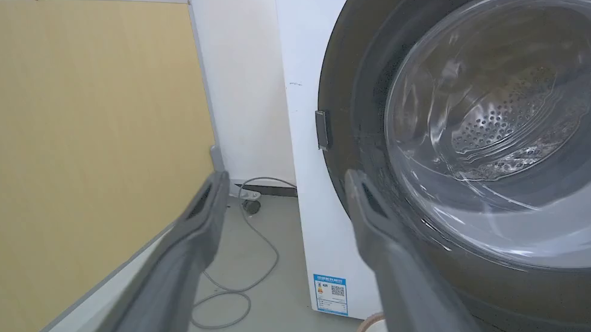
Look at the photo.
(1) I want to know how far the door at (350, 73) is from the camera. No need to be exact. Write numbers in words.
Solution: forty-one centimetres
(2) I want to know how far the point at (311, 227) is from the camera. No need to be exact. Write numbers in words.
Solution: fifty-eight centimetres
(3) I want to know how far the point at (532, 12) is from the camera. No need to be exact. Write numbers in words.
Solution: thirty-five centimetres
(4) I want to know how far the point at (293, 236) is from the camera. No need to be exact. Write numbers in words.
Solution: one hundred one centimetres
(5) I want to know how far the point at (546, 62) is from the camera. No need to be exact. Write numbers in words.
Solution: thirty-eight centimetres
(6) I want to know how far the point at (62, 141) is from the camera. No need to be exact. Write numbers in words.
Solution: seventy centimetres
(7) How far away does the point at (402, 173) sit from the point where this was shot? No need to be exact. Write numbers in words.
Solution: forty-nine centimetres
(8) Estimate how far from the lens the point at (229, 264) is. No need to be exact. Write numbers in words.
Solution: ninety-four centimetres
